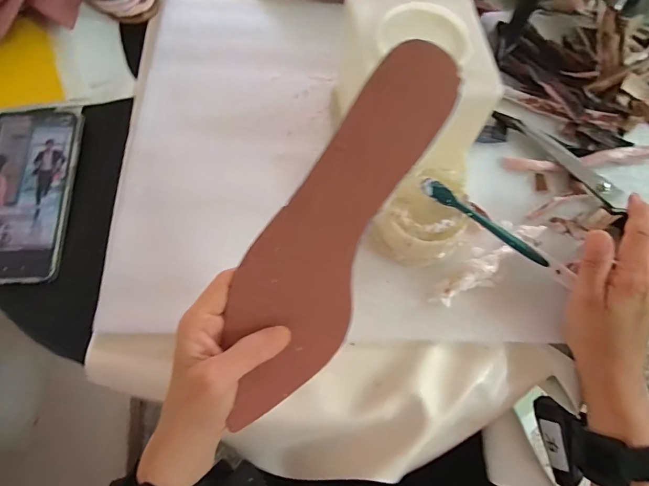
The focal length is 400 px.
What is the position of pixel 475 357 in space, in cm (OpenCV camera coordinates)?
(12.5, 9.5, 32.7)

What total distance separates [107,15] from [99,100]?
10.4 cm

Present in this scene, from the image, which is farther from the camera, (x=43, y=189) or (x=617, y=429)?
(x=43, y=189)

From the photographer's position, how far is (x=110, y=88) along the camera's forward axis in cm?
39.8

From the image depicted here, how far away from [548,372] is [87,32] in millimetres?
544

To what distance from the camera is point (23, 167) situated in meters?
0.353

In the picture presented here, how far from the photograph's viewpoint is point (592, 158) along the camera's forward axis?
383 millimetres

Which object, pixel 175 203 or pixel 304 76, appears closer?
pixel 175 203

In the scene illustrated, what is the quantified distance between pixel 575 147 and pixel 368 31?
0.785ft

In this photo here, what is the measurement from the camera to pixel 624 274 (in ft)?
0.962

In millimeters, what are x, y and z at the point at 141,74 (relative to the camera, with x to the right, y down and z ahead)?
(-187, -172, 404)

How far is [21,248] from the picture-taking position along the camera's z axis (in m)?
0.331

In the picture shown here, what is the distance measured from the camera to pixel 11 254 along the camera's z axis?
12.95 inches

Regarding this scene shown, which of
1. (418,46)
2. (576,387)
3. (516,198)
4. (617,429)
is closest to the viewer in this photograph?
(418,46)

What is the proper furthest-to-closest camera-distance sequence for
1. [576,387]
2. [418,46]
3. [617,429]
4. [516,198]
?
[516,198], [576,387], [617,429], [418,46]

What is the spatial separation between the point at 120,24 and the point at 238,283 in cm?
34.2

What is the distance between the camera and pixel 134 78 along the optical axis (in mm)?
408

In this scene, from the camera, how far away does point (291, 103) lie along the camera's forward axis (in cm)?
39.8

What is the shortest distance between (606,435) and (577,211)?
0.187m

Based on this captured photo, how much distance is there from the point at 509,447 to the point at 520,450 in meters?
0.010

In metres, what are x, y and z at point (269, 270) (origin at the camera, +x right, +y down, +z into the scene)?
(-0.036, 0.018, 0.260)

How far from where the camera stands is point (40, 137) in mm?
362

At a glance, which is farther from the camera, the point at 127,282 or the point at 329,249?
the point at 127,282
